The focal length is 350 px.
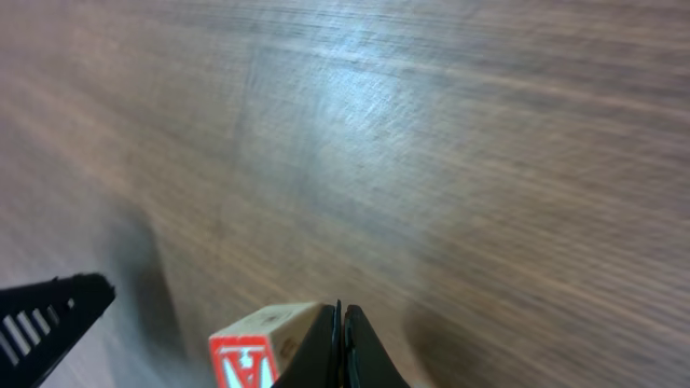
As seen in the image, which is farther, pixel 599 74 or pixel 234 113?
pixel 234 113

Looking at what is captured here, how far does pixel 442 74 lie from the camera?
4.00 inches

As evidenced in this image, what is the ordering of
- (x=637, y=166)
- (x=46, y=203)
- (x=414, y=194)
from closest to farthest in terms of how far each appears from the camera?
(x=637, y=166), (x=414, y=194), (x=46, y=203)

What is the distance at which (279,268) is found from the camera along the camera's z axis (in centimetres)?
14.0

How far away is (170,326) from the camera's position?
18.1 cm

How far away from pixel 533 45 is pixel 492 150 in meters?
0.028

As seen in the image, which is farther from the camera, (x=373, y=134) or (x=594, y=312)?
(x=373, y=134)

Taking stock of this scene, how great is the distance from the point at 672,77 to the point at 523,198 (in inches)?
1.58

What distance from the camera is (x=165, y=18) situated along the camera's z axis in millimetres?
164

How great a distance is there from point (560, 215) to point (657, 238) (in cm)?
2.0

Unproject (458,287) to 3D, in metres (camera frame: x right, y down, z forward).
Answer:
(0.035, 0.028, 0.104)

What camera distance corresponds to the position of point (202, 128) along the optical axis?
6.15 inches

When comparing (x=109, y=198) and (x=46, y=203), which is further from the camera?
(x=46, y=203)

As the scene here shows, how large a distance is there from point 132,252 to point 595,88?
218mm

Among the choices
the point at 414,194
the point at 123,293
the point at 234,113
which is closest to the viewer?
the point at 414,194

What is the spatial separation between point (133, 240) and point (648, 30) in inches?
8.91

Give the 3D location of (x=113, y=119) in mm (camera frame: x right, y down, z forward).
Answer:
(-127, -41, 193)

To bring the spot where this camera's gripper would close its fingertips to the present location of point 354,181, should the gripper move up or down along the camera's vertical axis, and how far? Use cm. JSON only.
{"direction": "up", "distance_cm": 3.9}

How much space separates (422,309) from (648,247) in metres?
0.060

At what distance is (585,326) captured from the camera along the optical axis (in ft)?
0.291

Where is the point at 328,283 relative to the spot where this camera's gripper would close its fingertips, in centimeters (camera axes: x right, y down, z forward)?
(-0.5, -0.1, 3.3)

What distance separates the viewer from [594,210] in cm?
8.6

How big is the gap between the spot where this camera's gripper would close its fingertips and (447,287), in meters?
0.035

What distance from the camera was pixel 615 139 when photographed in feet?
0.271

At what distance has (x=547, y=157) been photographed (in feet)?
0.296

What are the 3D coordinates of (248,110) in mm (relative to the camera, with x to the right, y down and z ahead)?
(-38, -33, 141)

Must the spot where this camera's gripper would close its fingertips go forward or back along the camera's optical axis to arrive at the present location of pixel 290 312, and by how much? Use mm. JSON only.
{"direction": "forward", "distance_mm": 31}
